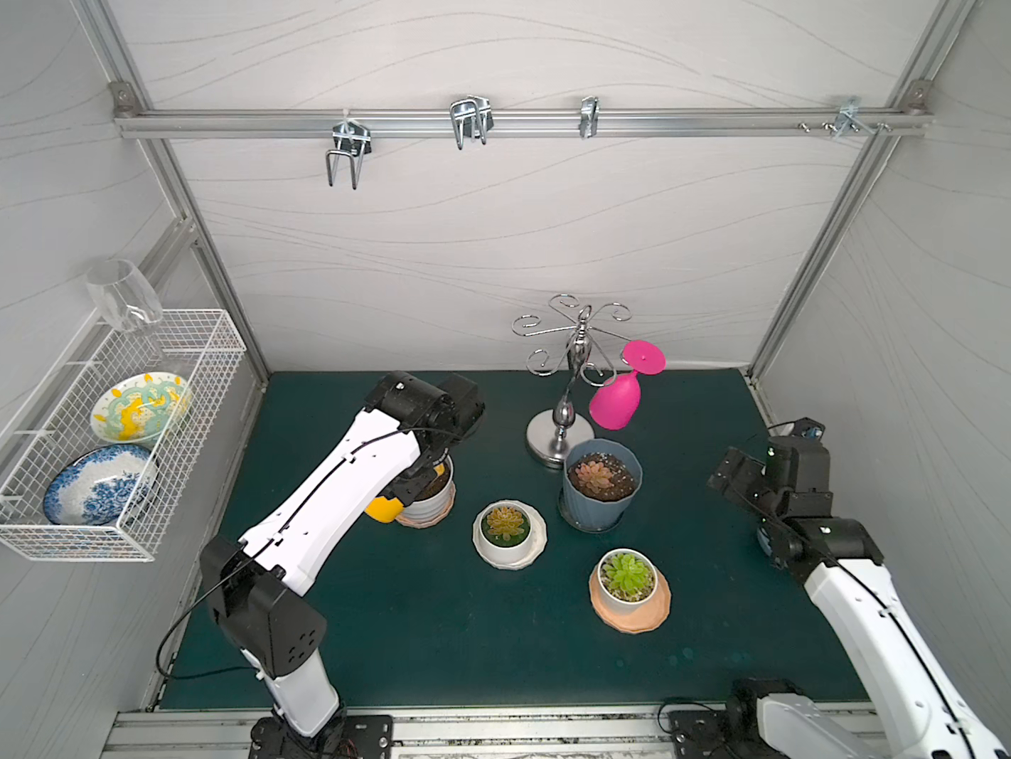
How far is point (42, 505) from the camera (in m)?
0.58
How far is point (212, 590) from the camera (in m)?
0.46
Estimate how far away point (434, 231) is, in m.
0.99
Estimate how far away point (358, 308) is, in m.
1.12
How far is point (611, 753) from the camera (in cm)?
74.4
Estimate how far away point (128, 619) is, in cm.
80.5
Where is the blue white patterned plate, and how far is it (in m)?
(94, 488), 0.638 m
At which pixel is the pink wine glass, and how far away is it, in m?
(613, 405), 0.967 m
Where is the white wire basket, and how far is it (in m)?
(89, 466), 0.632 m
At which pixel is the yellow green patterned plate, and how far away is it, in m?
(144, 407), 0.723 m
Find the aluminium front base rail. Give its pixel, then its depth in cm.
(134, 748), 76.2 cm
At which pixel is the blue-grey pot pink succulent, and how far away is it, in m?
(601, 476), 0.930 m
